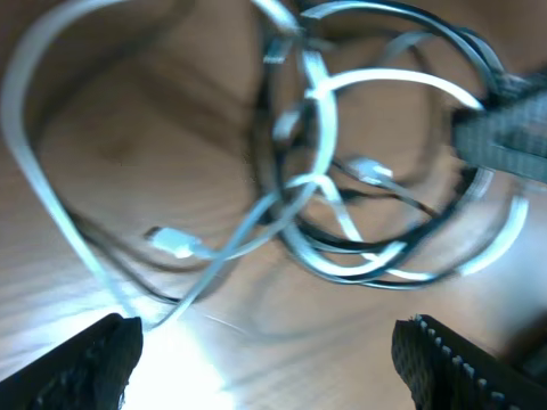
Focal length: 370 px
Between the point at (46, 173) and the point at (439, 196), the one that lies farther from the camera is the point at (439, 196).
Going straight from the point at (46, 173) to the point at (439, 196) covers 28.5cm.
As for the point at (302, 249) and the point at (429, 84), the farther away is the point at (429, 84).
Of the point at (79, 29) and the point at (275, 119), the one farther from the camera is the point at (275, 119).
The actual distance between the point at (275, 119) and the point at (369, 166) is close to 8.5cm.
